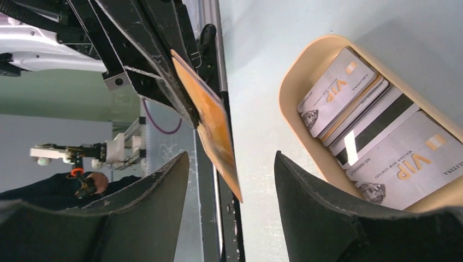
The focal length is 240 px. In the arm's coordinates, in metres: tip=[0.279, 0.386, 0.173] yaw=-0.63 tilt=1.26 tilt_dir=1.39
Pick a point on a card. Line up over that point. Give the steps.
Card: at (412, 164)
Going straight down, the gripper lands at: (348, 159)
Error right in the image ≈ 0.054 m
Error up in the image ≈ -0.005 m
Image right, in the arm's axes = (cos(yaw), sin(yaw)) = (cos(-0.63), sin(-0.63)) = (0.808, -0.589)
Image up, in the arm's axes = (-sin(yaw), cos(yaw)) = (0.589, 0.808)
Move = error right × image right + error up × image up = 0.054 × (0.808, -0.589) + (-0.005) × (0.589, 0.808) = (0.041, -0.036) m
Target = tip + move = (0.279, 0.386) + (0.041, -0.036) = (0.320, 0.350) m
Length of the move = √(0.041² + (-0.036)²) = 0.055 m
Lined up already (within 0.02 m)? 0.055 ≥ 0.02, so no
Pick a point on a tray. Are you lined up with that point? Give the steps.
Tray: at (314, 60)
Going straight down, the gripper lands at: (348, 159)
Error right in the image ≈ -0.027 m
Error up in the image ≈ 0.112 m
Image right, in the arm's axes = (cos(yaw), sin(yaw)) = (cos(-0.63), sin(-0.63)) = (0.808, -0.589)
Image up, in the arm's axes = (-sin(yaw), cos(yaw)) = (0.589, 0.808)
Move = error right × image right + error up × image up = -0.027 × (0.808, -0.589) + 0.112 × (0.589, 0.808) = (0.044, 0.106) m
Target = tip + move = (0.279, 0.386) + (0.044, 0.106) = (0.323, 0.492) m
Length of the move = √(0.044² + 0.106²) = 0.115 m
Lined up (within 0.02 m)? 0.115 ≥ 0.02, so no
